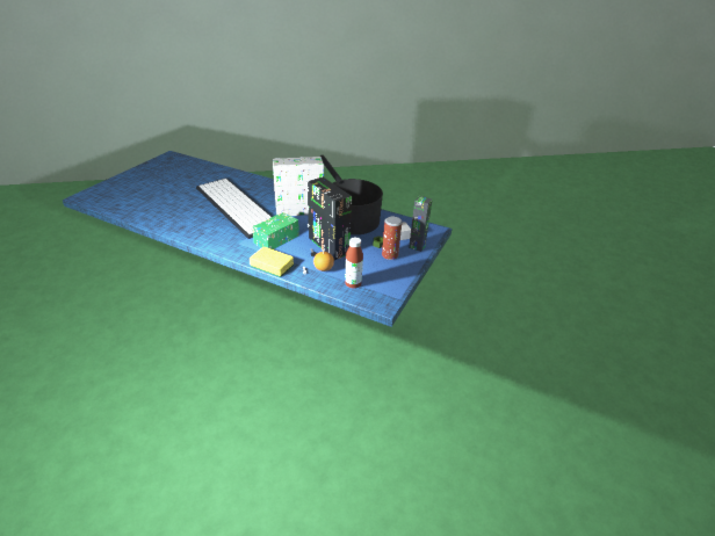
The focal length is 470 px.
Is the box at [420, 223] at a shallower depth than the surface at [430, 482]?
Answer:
yes
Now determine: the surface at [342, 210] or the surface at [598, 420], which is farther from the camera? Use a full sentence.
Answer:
In this photo, of the surface at [342, 210] and the surface at [598, 420], the more distant one is the surface at [598, 420].
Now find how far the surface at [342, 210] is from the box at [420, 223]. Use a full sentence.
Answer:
The distance separating the box at [420, 223] and the surface at [342, 210] is roughly 0.26 m.
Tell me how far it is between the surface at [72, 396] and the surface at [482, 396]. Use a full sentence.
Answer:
The distance separating the surface at [72, 396] and the surface at [482, 396] is roughly 1.82 m.
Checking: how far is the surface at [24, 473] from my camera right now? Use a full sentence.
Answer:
Along the camera's viewing axis, the surface at [24, 473] is 1.77 m out.
